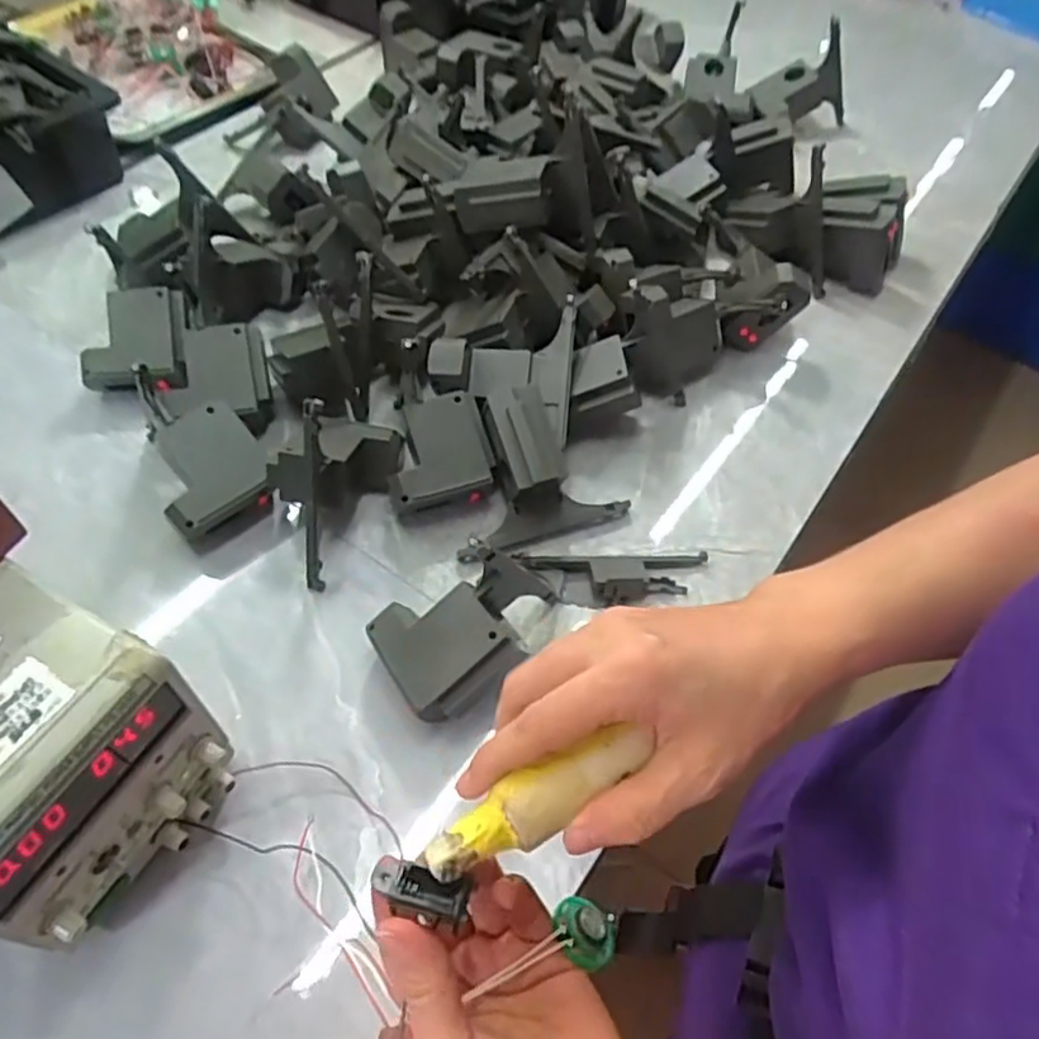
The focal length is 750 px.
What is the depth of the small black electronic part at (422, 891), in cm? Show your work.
Edge pixels: (371, 883), (468, 905)
Physical size ≈ 3.5 cm
Apparent size = √((468 - 371)² + (905 - 883)²) = 99 px
Distance from the camera = focal length × physical size / apparent size = 750 × 3.5 / 99 = 26.5 cm
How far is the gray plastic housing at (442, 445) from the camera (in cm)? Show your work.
Edge pixels: (439, 395), (439, 505)
Physical size ≈ 8.3 cm
Apparent size = 505 - 395 = 110 px
Distance from the camera = focal length × physical size / apparent size = 750 × 8.3 / 110 = 56.6 cm
